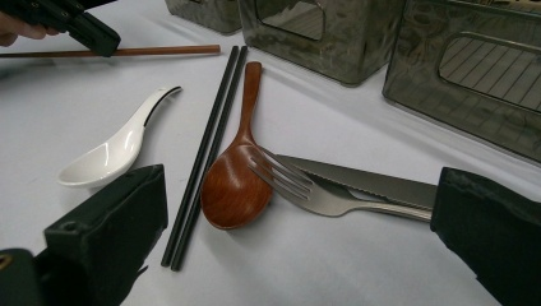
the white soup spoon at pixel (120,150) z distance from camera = 19.8 centimeters
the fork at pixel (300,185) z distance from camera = 16.5 centimeters
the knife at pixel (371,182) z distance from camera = 16.0 centimeters
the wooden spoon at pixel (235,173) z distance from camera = 16.3 centimeters
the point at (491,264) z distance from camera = 6.6 centimeters
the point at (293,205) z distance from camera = 16.3 centimeters
